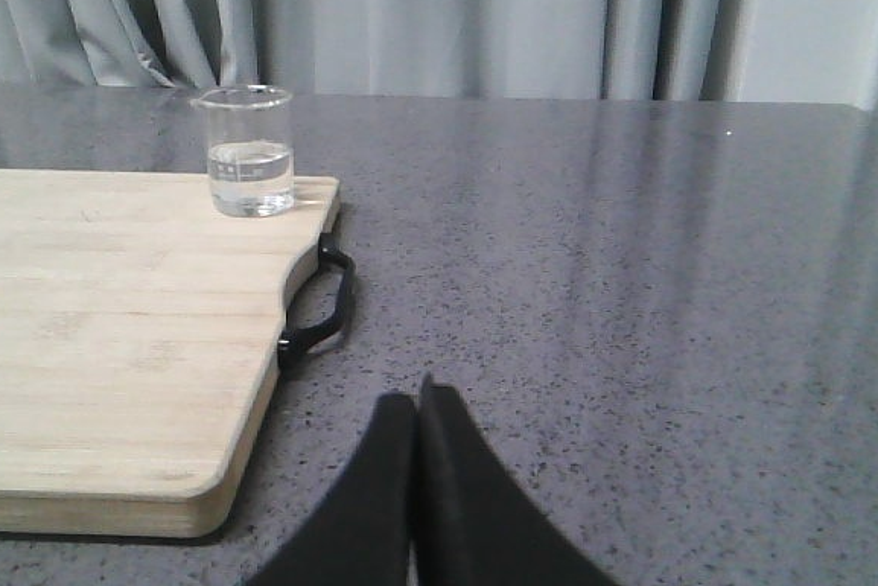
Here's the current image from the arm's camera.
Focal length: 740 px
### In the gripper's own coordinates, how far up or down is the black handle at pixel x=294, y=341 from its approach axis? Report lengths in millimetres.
down: 66

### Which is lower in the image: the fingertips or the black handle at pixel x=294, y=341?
the fingertips

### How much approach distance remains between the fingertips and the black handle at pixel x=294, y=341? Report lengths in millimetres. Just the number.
157

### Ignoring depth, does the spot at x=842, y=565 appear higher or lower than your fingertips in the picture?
lower

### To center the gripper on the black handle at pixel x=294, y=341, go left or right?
left

